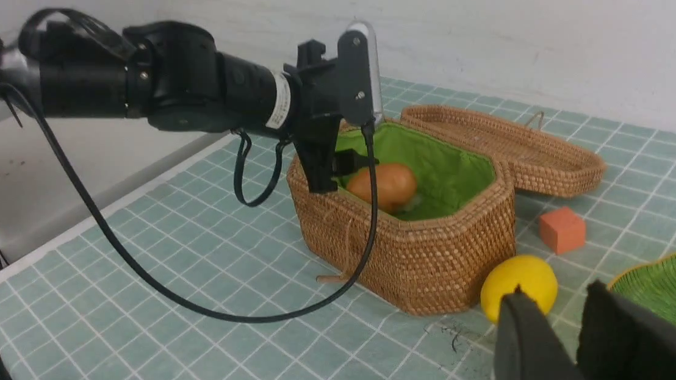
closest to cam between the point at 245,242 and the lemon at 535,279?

The lemon at 535,279 is closer to the camera.

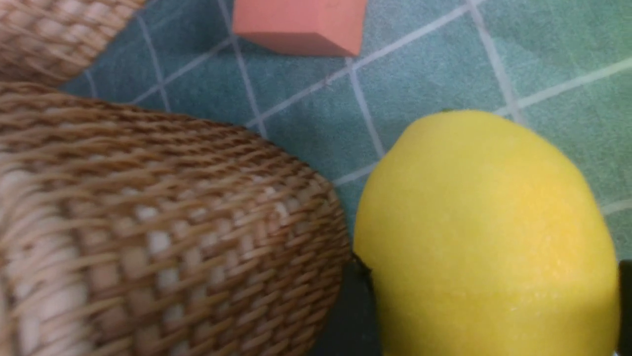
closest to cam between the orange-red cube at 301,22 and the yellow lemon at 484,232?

The yellow lemon is closer to the camera.

